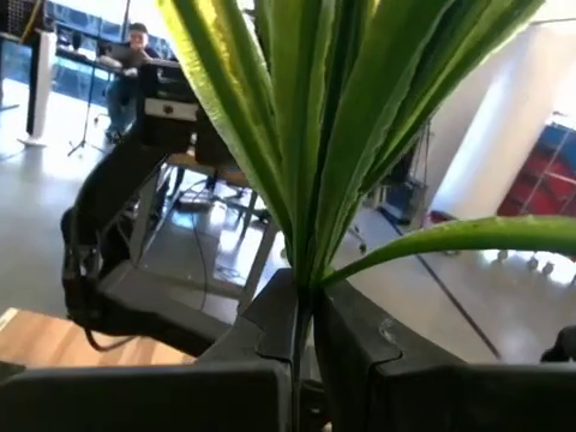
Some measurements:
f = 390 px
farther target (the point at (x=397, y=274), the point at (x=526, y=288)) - the point at (x=526, y=288)
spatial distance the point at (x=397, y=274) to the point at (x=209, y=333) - 2.9 m
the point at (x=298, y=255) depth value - 0.1 m
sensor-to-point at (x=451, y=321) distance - 2.7 m
